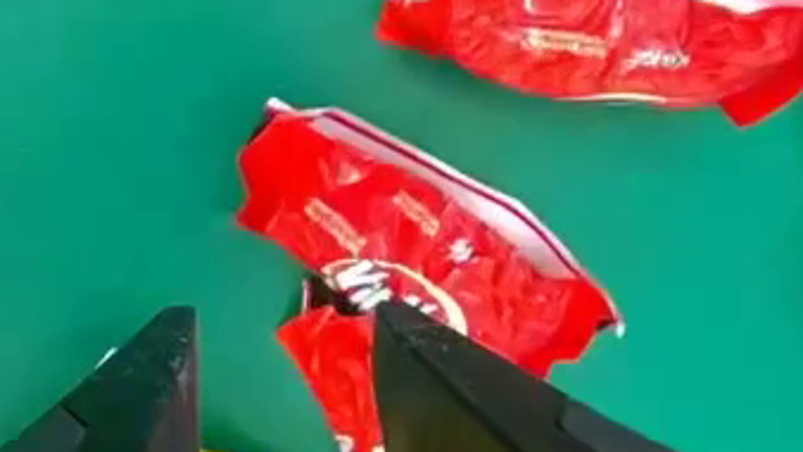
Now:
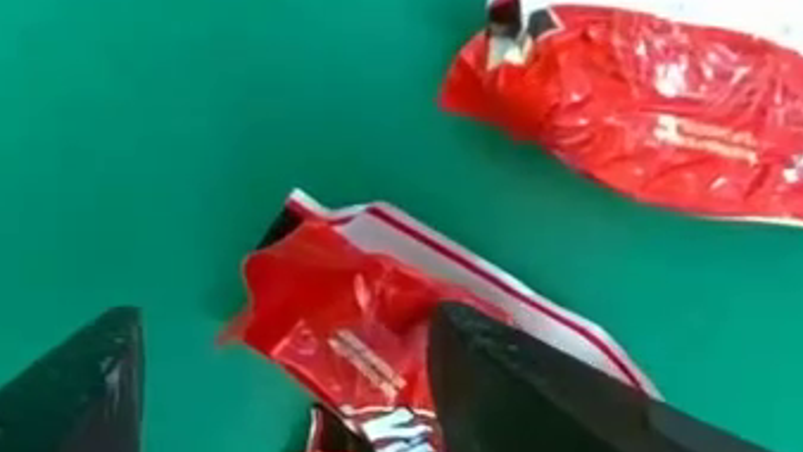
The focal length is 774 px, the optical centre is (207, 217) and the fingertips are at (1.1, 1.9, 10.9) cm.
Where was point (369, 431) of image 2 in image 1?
[342, 282]
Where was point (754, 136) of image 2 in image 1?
[601, 39]
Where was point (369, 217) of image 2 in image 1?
[327, 119]
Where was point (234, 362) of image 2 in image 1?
[240, 241]
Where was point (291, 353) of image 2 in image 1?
[279, 227]
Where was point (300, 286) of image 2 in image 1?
[281, 171]
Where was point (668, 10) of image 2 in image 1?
out of view
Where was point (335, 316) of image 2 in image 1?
[308, 189]
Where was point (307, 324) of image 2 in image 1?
[288, 201]
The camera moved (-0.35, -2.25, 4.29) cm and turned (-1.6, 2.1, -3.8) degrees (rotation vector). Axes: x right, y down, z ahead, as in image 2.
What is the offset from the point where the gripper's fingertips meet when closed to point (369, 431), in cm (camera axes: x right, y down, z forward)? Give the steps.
Same point in image 1: (342, 282)
Lens distortion: small
With the camera's turn undone = (342, 282) rotated by (1.6, -2.1, 3.8) degrees = (309, 268)
Parallax in y = 268 - 431 = -163 px
Pixels from centre = 268 - 217 = 51 px
Depth = (focal length * move down - pixels from centre * move ahead) / parallax = (774 * (-2.25) - 51 * 4.29) / (-163) = (-1741.5 - 218.79) / (-163) = -1960.29 / (-163) = 12.0 cm
Right of the camera = (x - centre x) * depth / focal length = (369 - 207) * 12.0 / 774 = 2.5 cm
Down from the camera = (y - centre y) * depth / focal length = (431 - 217) * 12.0 / 774 = 3.3 cm
Offset = (right, down, depth) - fingertips = (2.5, 3.3, 12.0) - (1.1, 1.9, 10.9) = (1.4, 1.4, 1.1) cm
Would closing now pinch that exact spot? maybe
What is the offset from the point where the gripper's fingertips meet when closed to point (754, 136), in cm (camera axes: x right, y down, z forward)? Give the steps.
Same point in image 1: (601, 39)
Lens distortion: small
With the camera's turn undone = (601, 39) rotated by (1.6, -2.1, 3.8) degrees = (580, 45)
Parallax in x = 580 - 754 = -174 px
Pixels from centre = 580 - 207 = 373 px
Depth = (focal length * move right - pixels from centre * move ahead) / parallax = (774 * (-0.35) - 373 * 4.29) / (-174) = (-270.9 - 1600.17) / (-174) = -1871.07 / (-174) = 10.8 cm
Right of the camera = (x - centre x) * depth / focal length = (754 - 207) * 10.8 / 774 = 7.6 cm
Down from the camera = (y - centre y) * depth / focal length = (136 - 217) * 10.8 / 774 = -1.1 cm
Offset = (right, down, depth) - fingertips = (7.6, -1.1, 10.8) - (1.1, 1.9, 10.9) = (6.5, -3.0, -0.1) cm
Would closing now pinch that exact spot? no
